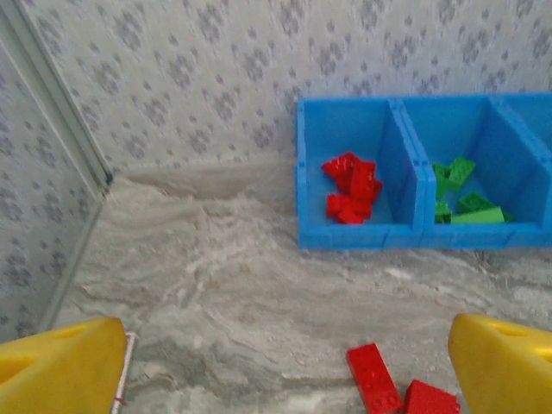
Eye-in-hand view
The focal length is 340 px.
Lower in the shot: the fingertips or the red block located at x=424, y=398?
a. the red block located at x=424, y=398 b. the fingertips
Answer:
a
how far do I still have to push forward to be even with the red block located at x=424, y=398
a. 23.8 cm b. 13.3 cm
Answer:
b
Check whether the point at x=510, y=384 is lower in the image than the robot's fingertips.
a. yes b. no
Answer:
a
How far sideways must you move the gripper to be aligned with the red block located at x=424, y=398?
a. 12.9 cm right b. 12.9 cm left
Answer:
a
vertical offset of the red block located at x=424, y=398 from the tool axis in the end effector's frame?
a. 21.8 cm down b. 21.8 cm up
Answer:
a
